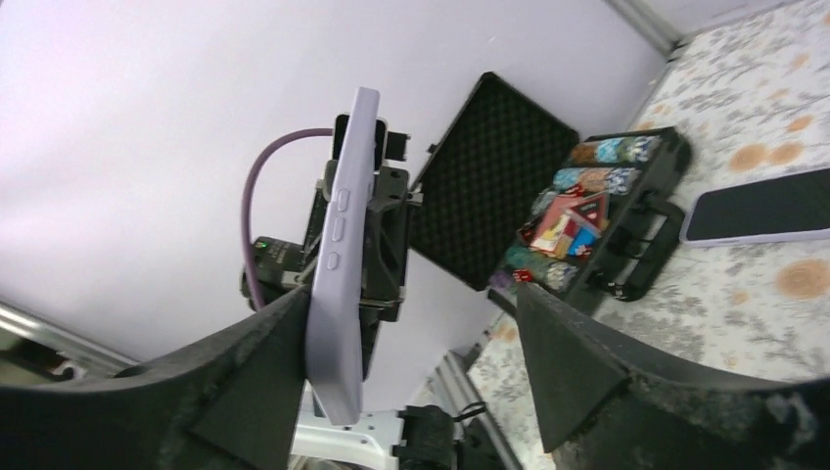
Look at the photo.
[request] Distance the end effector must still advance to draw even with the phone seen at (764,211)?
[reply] Around 8.4 inches forward.
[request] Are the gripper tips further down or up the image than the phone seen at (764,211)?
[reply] In the image, the gripper tips appear further down.
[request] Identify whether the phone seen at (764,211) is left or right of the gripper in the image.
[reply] Should be right.
